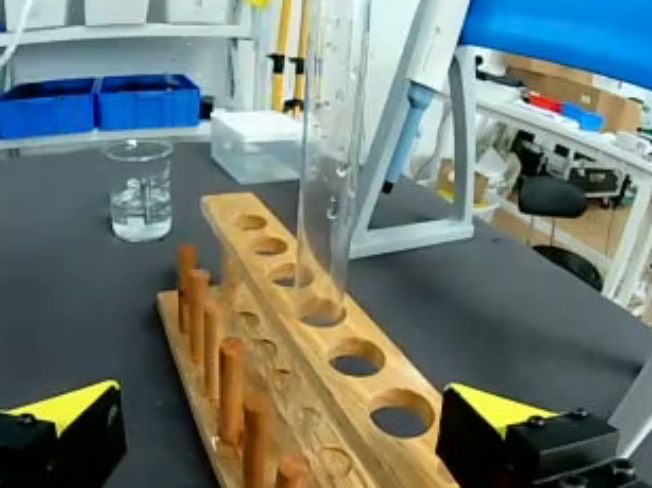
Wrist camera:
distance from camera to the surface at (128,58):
196.2 cm
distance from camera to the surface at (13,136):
138.7 cm
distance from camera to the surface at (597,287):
126.7 cm
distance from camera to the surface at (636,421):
17.9 cm
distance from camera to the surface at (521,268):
42.6 cm
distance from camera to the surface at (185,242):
39.7 cm
